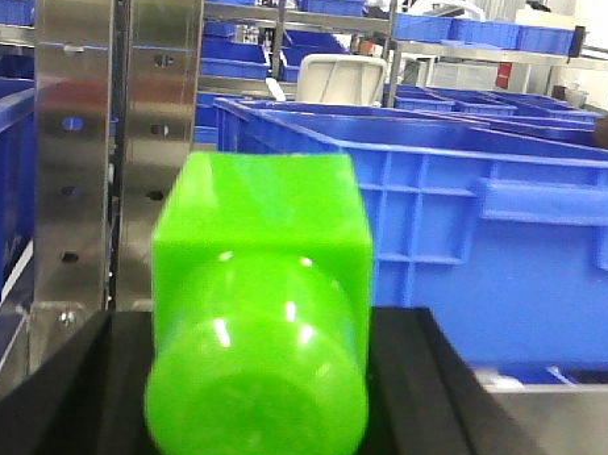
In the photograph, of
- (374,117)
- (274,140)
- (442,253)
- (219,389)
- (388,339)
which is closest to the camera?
(219,389)

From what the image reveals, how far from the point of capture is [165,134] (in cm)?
46.2

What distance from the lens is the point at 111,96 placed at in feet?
1.46

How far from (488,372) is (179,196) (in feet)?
1.53

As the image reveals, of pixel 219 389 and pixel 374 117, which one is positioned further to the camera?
pixel 374 117

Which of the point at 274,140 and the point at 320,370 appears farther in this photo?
the point at 274,140

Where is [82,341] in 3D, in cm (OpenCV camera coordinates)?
(-3.4, 1.8, 10.1)

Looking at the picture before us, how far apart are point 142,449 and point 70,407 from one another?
0.01 meters

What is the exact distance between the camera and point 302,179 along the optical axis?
4.09 inches

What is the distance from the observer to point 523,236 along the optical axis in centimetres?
49.0

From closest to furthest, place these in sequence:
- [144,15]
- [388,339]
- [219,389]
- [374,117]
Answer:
1. [219,389]
2. [388,339]
3. [144,15]
4. [374,117]

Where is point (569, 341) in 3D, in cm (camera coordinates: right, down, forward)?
(20.5, 8.7, 53.9)

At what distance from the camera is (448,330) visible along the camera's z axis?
1.626 feet

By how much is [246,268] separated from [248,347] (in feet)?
0.04

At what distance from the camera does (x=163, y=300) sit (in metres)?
0.09

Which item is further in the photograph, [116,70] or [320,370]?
[116,70]

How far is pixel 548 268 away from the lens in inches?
20.07

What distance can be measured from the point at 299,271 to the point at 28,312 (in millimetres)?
432

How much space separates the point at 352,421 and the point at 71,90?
384 millimetres

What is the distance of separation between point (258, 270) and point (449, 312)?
1.409 feet

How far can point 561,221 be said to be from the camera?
482 millimetres

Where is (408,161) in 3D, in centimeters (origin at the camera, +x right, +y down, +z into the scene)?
(7.0, -4.5, 44.3)

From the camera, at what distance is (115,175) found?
44.8 cm
